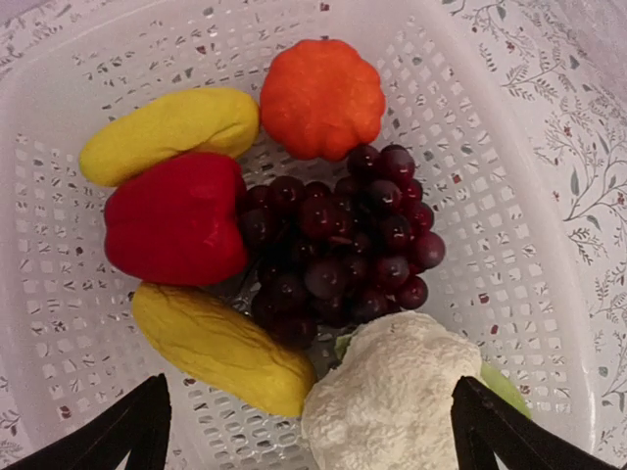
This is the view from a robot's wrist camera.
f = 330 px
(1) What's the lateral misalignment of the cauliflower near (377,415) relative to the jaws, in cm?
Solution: 2.9cm to the right
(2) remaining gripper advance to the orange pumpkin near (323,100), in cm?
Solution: About 13.0cm
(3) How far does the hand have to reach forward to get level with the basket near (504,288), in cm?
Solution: About 7.2cm
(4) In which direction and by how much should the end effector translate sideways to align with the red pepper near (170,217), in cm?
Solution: 6.8cm to the left
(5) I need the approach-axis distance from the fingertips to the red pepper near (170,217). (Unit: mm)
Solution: About 77mm
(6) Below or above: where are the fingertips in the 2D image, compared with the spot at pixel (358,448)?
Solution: Above
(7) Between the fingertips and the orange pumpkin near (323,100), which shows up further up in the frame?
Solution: The orange pumpkin near (323,100)
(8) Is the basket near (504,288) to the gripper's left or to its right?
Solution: Right
